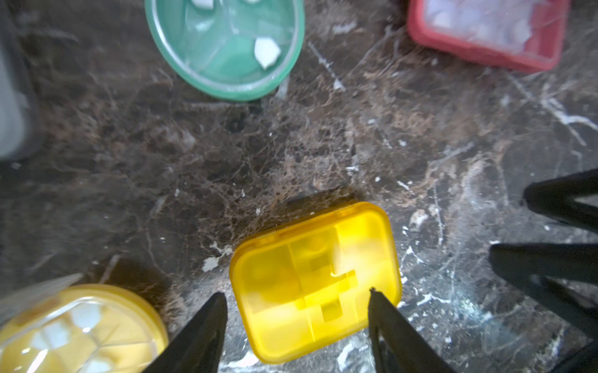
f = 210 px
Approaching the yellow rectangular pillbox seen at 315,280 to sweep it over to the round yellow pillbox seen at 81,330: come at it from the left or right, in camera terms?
right
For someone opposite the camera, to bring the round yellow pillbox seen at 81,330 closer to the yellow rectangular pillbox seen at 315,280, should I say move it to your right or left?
left
